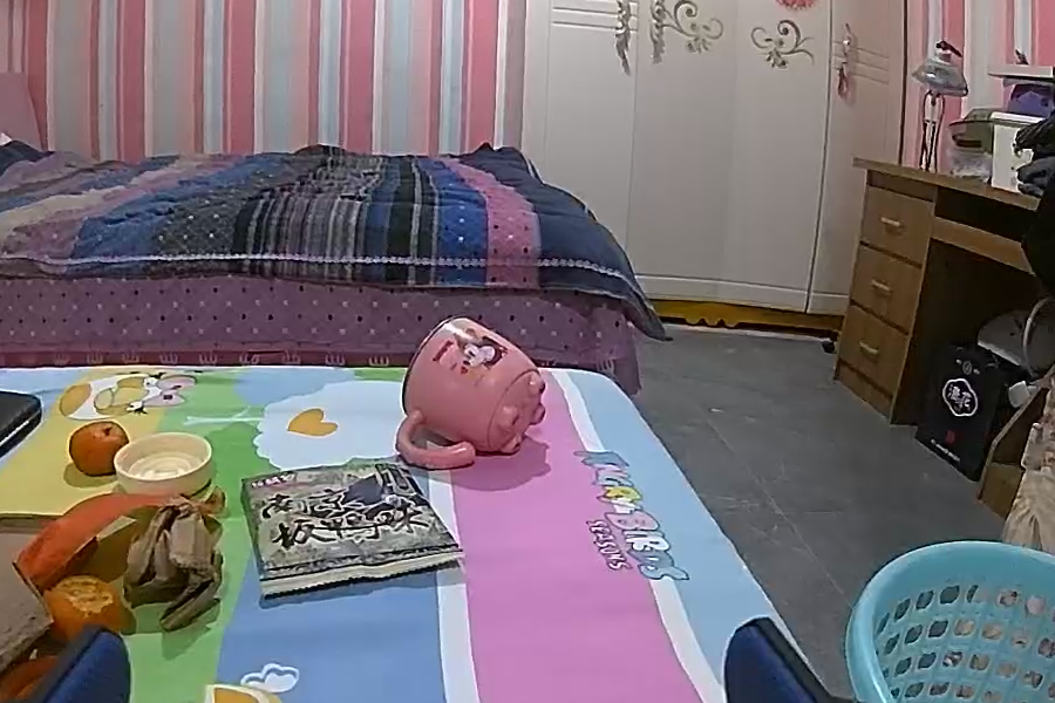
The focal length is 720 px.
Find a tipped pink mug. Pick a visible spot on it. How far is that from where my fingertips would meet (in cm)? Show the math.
Where the fingertips would meet: at (429, 612), depth ~ 12.9 cm
Tipped pink mug: at (481, 389), depth ~ 44.5 cm
Forward = object depth - fingertip depth = 44.5 - 12.9 = 31.6 cm
Right of the fingertips ~ 3.4 cm
Down from the fingertips ~ -5.1 cm
Distance = sqrt(forward**2 + right**2 + down**2) = sqrt(31.6**2 + 3.4**2 + (-5.1)**2) = 32.2 cm
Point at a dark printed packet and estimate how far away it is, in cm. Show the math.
Location: (352, 524)
Opposite edges: (252, 539), (434, 508)
Size in the image = sqrt((434 - 252)**2 + (539 - 508)**2) = 185 px
Actual size ~ 9.5 cm
Distance from the camera = focal length * actual size / size in the image = 720 * 9.5 / 185 = 37.0 cm
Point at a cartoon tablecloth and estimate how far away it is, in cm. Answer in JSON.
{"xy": [539, 700], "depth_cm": 27.5}
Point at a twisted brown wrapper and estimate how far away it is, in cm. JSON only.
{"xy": [182, 553], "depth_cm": 29.9}
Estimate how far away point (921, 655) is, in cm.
34.6
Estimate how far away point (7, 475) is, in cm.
42.3
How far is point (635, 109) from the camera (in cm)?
234.1
